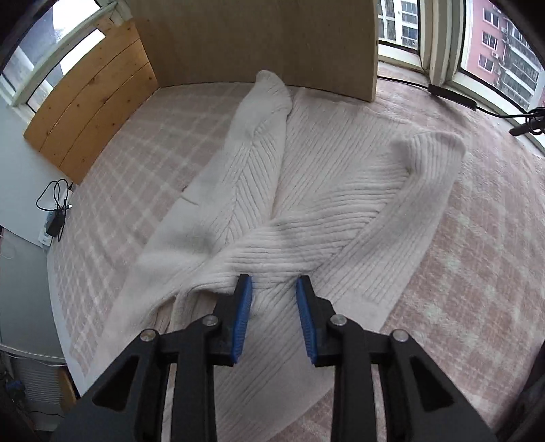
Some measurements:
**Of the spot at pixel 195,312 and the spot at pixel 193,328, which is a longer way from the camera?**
The spot at pixel 195,312

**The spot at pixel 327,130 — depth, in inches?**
About 6.7 in

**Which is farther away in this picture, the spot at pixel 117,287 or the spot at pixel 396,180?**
The spot at pixel 117,287

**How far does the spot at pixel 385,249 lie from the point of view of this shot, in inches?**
About 4.6 in

